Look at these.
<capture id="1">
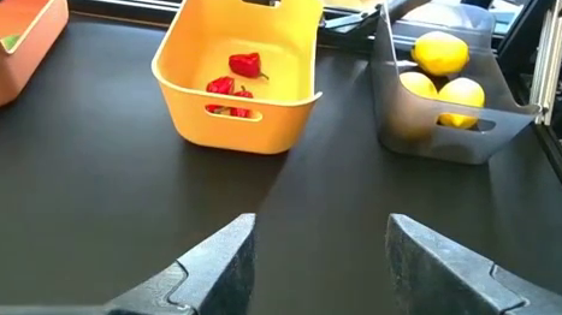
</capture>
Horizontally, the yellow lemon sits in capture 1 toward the right.
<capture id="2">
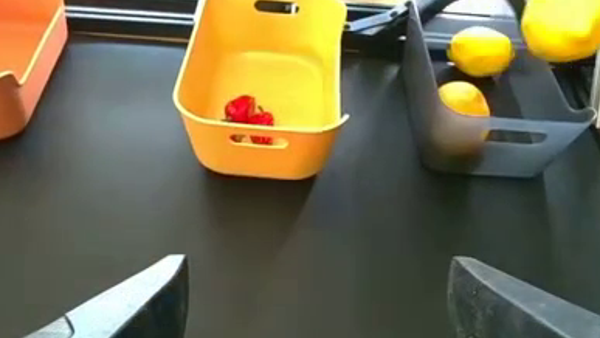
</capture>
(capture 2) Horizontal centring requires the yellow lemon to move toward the left.
